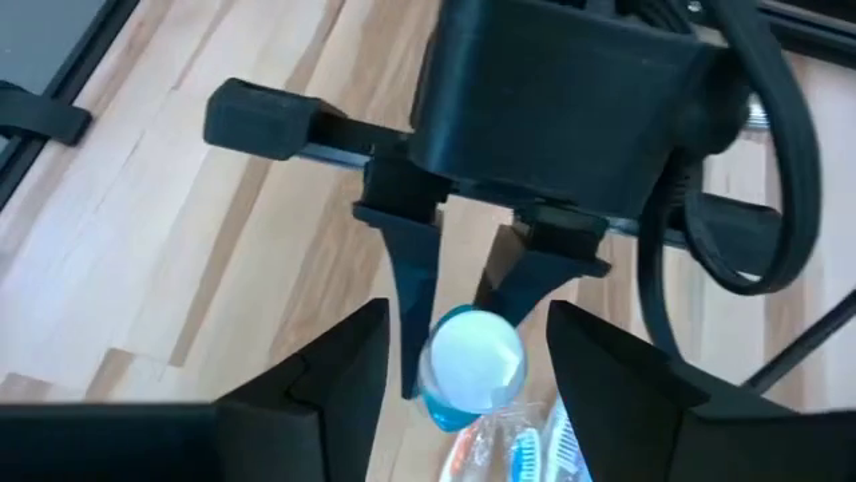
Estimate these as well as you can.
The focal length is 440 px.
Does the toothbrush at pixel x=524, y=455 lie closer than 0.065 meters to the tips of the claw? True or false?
False
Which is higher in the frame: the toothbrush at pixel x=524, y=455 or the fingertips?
The fingertips
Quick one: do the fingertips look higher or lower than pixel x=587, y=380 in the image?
Higher
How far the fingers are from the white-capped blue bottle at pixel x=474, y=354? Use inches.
Roughly 0.5 inches
